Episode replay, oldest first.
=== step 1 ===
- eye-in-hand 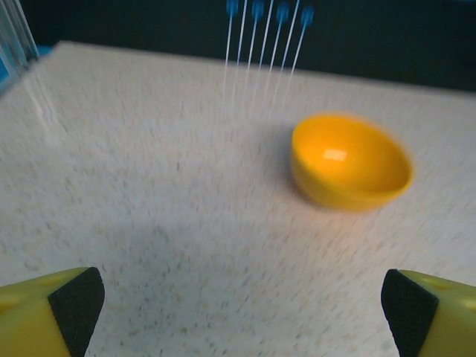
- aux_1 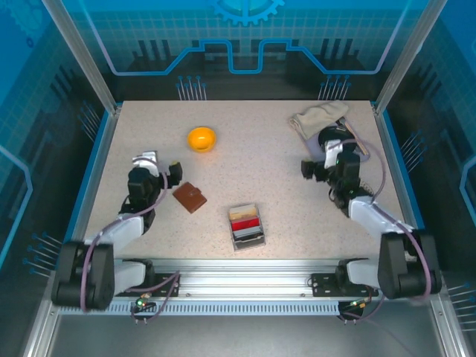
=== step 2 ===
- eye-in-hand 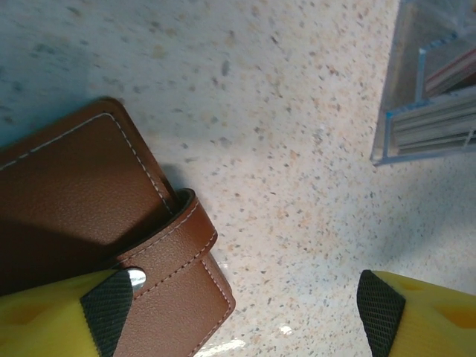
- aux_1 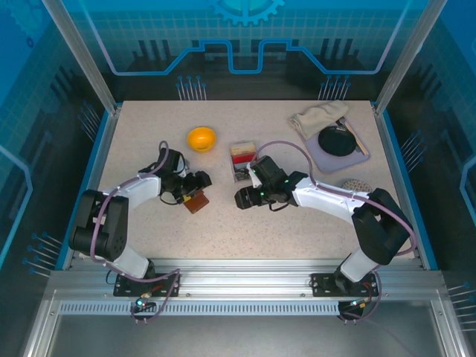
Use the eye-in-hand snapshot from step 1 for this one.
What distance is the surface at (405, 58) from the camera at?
~47 centimetres.
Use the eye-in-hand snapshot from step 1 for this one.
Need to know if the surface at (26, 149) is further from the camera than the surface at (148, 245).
Yes.
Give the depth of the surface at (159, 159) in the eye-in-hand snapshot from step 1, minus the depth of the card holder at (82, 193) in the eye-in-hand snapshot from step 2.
22 centimetres.
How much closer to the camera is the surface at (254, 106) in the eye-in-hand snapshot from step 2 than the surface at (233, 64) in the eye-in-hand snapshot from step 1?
36 centimetres.
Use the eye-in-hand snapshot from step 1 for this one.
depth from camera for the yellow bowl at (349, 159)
~31 centimetres.
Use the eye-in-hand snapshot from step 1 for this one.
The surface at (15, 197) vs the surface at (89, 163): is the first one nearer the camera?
Yes.
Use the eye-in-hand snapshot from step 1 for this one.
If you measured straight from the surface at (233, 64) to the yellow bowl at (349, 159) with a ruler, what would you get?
~27 centimetres.
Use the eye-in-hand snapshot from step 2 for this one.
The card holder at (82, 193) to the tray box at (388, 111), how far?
~17 centimetres.
